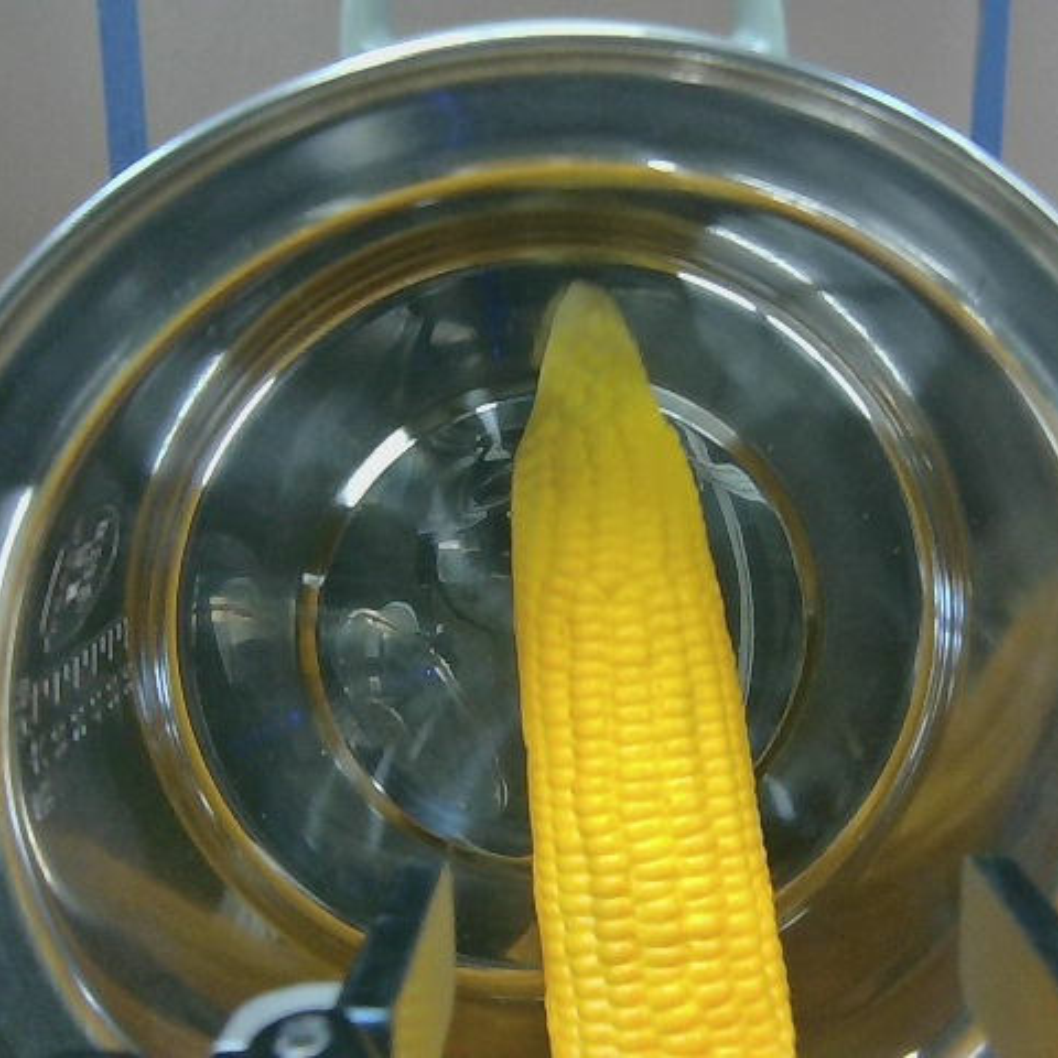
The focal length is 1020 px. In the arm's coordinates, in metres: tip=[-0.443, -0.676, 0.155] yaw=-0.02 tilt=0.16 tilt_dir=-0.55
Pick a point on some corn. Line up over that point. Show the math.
Corn: pixel (627, 664)
Where the gripper would land: (654, 785)
Gap right in the picture ≈ -0.003 m
Gap up in the picture ≈ 0.022 m
Picture right, in the arm's axes = (cos(yaw), sin(yaw)) = (cos(-0.02), sin(-0.02)) = (1.000, -0.020)
Picture up, in the arm's axes = (-sin(yaw), cos(yaw)) = (0.020, 1.000)
Move = gap right × picture right + gap up × picture up = -0.003 × (1.000, -0.020) + 0.022 × (0.020, 1.000) = (-0.003, 0.022) m
New position = tip + move = (-0.443, -0.676) + (-0.003, 0.022) = (-0.446, -0.654) m
Length of the move = √((-0.003)² + 0.022²) = 0.022 m
Already lined up (within 0.02 m)? 0.022 ≥ 0.02, so no
